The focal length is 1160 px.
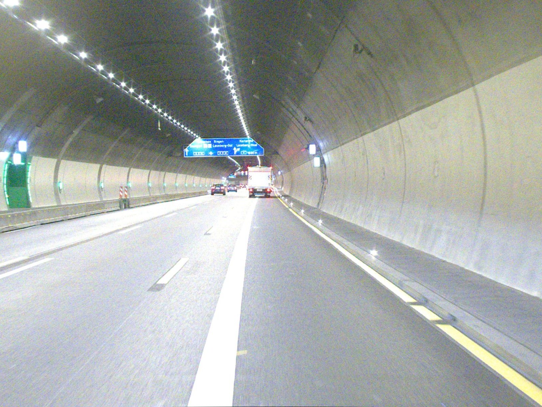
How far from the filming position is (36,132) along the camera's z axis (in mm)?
61522

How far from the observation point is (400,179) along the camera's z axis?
3221 centimetres

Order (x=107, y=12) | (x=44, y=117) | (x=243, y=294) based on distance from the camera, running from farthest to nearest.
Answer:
(x=44, y=117) → (x=107, y=12) → (x=243, y=294)

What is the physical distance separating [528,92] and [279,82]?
4307 centimetres

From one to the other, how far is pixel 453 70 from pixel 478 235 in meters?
3.14

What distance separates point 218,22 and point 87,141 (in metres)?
34.5

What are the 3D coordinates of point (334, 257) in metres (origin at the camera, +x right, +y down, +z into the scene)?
(1.32, 1.13, 24.36)

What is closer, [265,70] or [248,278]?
[248,278]

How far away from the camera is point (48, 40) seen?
46.9m

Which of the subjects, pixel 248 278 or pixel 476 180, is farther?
pixel 476 180

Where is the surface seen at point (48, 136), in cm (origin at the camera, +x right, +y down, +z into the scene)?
(-1257, -376, 6563)

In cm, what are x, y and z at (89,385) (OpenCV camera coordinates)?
(-137, 135, 872)

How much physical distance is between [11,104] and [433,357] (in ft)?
147

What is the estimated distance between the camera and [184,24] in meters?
48.8

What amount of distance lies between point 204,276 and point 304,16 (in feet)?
49.8

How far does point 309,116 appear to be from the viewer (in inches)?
2498

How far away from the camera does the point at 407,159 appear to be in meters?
30.6

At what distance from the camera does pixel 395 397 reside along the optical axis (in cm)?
838

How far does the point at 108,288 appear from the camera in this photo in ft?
54.9

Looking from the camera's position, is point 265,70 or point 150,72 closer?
point 265,70

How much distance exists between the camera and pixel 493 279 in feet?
57.2

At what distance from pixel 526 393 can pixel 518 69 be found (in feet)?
27.6

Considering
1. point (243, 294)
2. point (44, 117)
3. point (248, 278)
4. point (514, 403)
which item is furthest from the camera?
point (44, 117)
